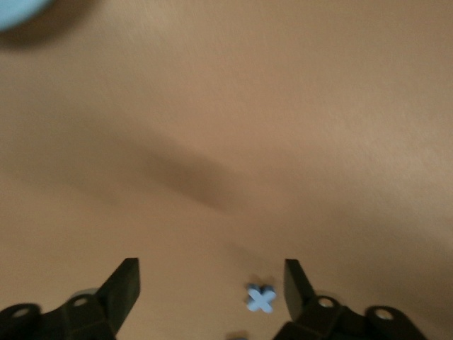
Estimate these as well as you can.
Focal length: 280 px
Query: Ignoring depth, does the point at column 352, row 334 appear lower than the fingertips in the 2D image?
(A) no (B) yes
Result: B
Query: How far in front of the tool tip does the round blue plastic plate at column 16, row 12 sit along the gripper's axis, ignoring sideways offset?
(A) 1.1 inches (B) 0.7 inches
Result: A
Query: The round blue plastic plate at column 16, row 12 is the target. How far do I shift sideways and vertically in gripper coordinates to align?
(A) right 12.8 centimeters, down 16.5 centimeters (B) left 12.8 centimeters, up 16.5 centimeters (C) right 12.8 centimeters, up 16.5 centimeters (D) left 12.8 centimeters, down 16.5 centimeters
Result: B
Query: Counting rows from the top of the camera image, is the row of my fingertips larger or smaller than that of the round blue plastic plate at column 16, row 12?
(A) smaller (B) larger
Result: B
